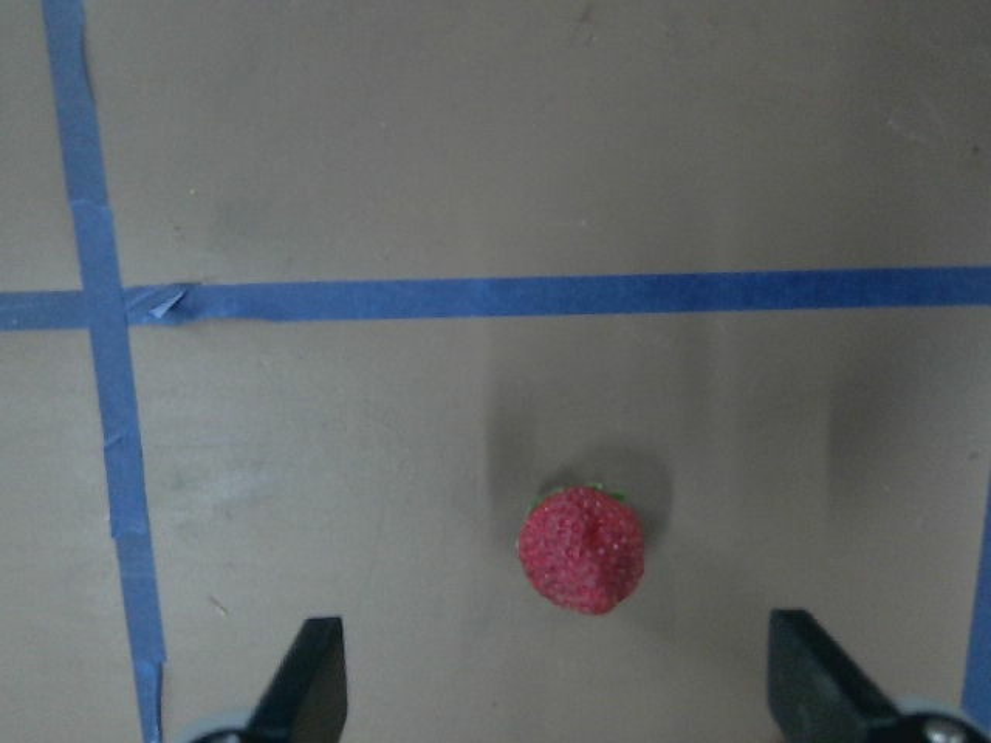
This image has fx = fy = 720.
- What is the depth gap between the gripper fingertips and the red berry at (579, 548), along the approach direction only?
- ~1.1 centimetres
